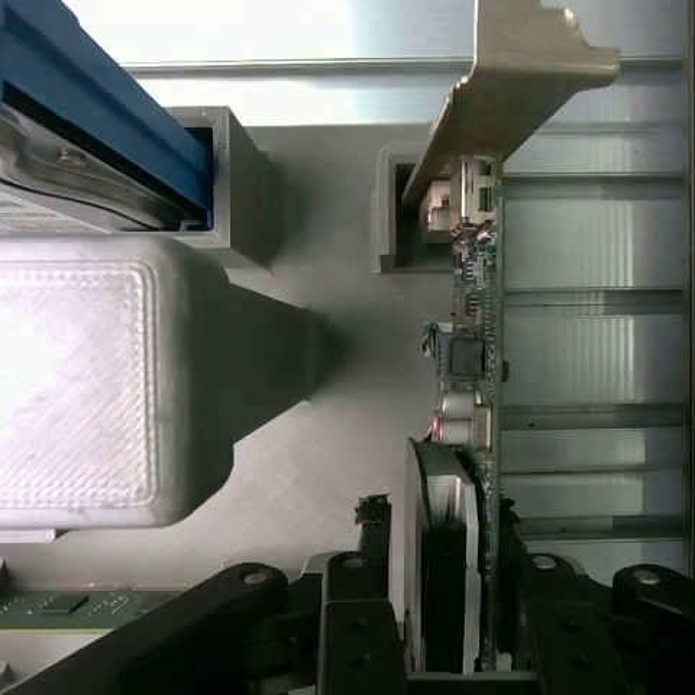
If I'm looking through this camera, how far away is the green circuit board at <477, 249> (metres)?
Roughly 0.125 metres
